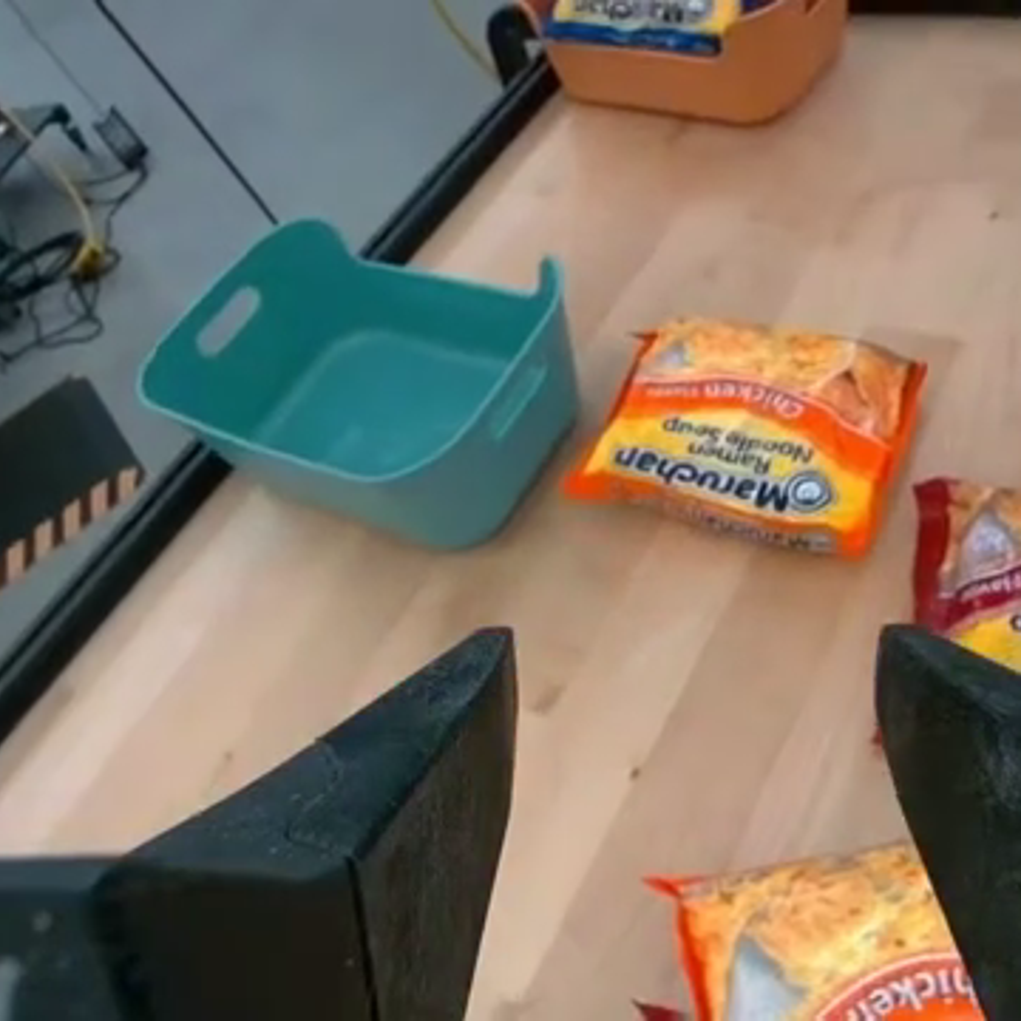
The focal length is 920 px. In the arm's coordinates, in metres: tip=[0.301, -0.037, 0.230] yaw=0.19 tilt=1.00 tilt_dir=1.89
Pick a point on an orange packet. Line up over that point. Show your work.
Orange packet: pixel (823, 951)
Where the gripper would land: (790, 989)
Offset right in the picture ≈ 0.012 m
Offset up in the picture ≈ 0.010 m
Picture right, in the arm's axes = (cos(yaw), sin(yaw)) = (cos(0.19), sin(0.19)) = (0.982, 0.189)
Picture up, in the arm's axes = (-sin(yaw), cos(yaw)) = (-0.189, 0.982)
Move = offset right · picture right + offset up · picture up = 0.012 · (0.982, 0.189) + 0.010 · (-0.189, 0.982) = (0.010, 0.012) m
Goal = tip + move = (0.301, -0.037) + (0.010, 0.012) = (0.311, -0.025) m
Length of the move = √(0.010² + 0.012²) = 0.016 m
Lined up to begin with (within 0.02 m)? 0.016 < 0.02, so yes
